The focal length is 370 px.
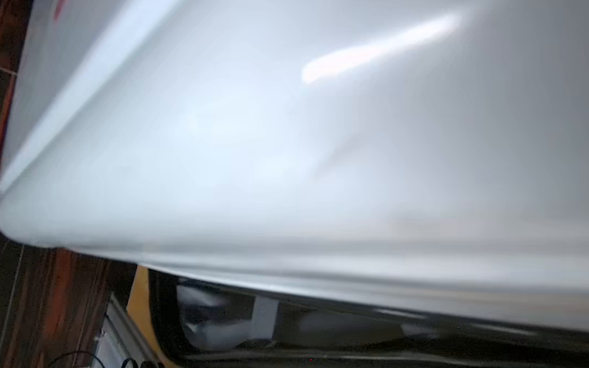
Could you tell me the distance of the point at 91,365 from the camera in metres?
0.719

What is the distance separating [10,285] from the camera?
0.625 m

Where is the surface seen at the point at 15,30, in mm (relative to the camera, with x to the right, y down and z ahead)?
(-395, -198, 579)

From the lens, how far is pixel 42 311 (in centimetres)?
66.1

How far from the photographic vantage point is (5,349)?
2.092 feet

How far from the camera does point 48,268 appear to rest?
65.2 centimetres

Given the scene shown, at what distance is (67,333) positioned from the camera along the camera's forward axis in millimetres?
692

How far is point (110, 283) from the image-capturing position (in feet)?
2.347

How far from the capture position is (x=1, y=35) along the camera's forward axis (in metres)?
0.572

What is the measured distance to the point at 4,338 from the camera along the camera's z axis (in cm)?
63.5
